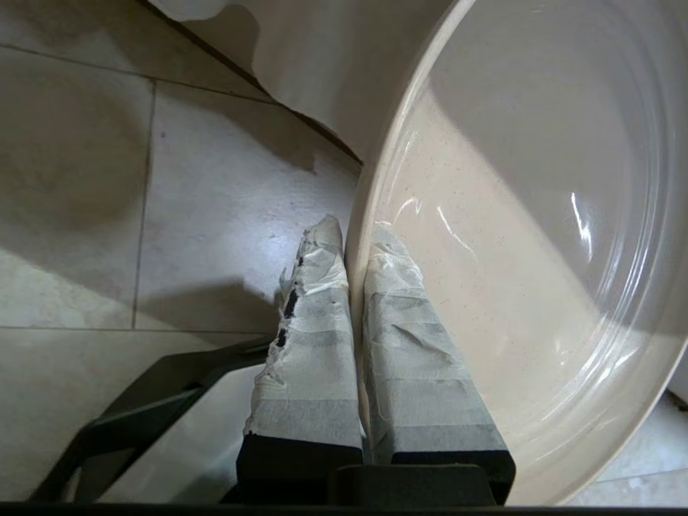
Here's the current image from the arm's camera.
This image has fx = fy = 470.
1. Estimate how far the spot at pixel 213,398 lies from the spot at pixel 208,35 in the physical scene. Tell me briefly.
Just about 0.406 metres.
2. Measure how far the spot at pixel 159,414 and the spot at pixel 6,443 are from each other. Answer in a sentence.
I'd say 0.297 metres.
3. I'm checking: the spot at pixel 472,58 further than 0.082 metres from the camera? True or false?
True
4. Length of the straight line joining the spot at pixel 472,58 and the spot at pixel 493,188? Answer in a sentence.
It comes to 0.046 metres.
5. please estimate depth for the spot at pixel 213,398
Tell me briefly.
About 0.426 metres from the camera.
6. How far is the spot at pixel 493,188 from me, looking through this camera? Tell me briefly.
About 0.175 metres.
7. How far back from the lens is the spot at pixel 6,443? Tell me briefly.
About 0.545 metres.
